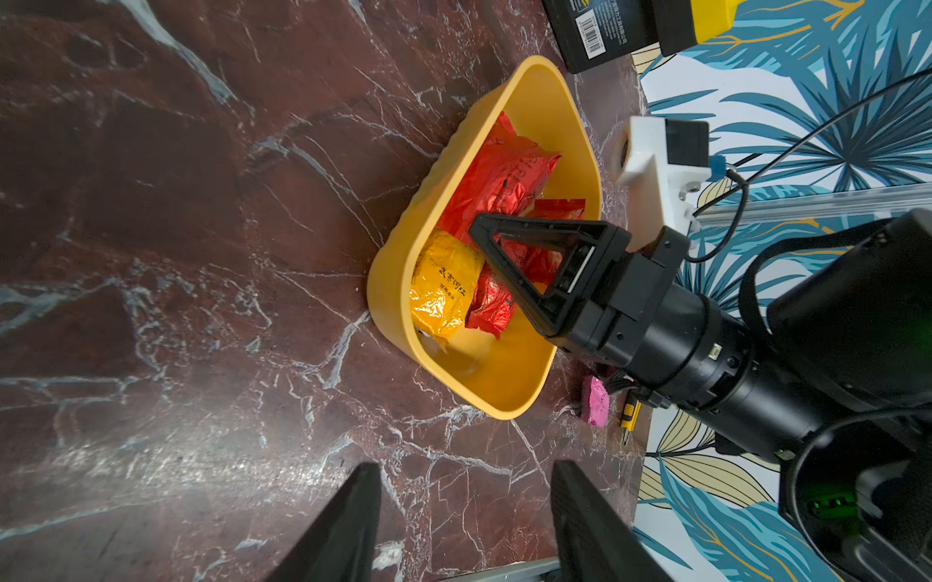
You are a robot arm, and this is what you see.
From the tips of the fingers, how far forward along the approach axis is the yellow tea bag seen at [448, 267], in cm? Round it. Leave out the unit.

14

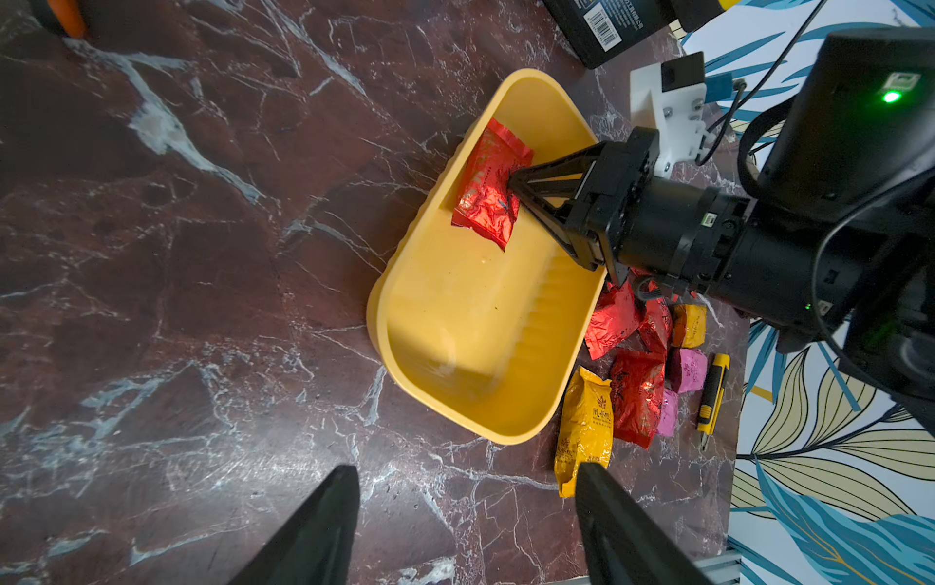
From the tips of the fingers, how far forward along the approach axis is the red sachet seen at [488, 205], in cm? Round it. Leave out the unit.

20

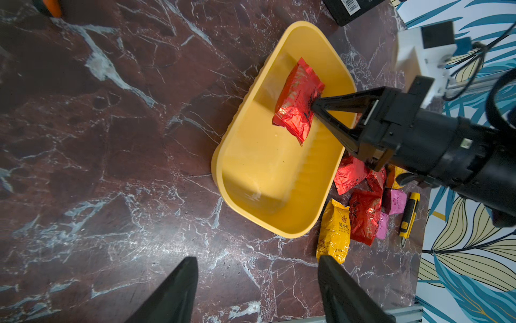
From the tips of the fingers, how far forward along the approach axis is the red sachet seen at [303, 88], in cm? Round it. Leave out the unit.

18

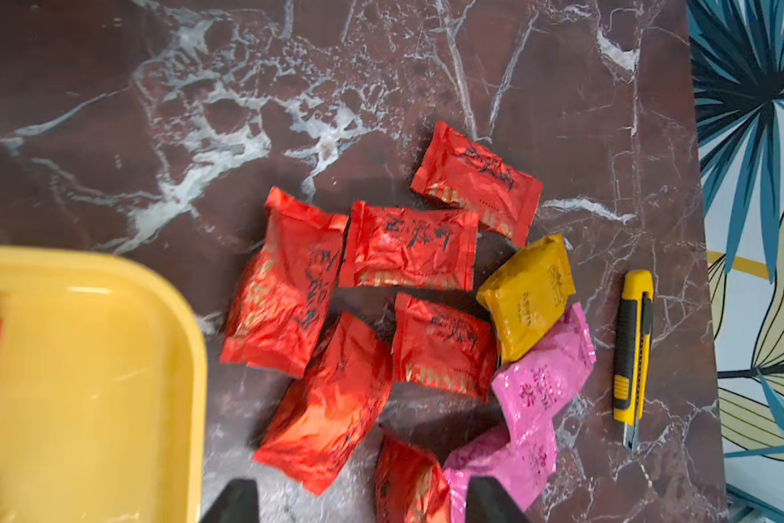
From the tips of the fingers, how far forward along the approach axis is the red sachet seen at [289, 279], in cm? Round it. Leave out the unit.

16

